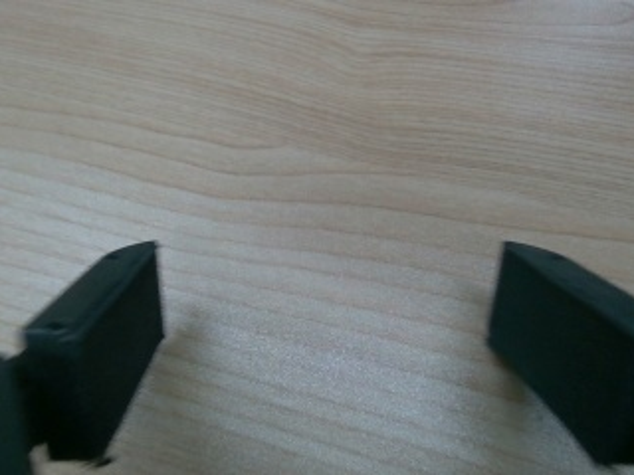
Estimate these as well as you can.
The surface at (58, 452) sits 0.06 m from the camera.
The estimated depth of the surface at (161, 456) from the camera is 0.09 m.
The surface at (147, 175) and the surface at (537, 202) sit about 0.11 m from each other.
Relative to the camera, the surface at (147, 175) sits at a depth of 0.13 m.
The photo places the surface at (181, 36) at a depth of 0.16 m.
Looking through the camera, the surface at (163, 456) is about 0.09 m away.
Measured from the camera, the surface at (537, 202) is 0.12 m away.
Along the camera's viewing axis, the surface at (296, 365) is 0.10 m out.
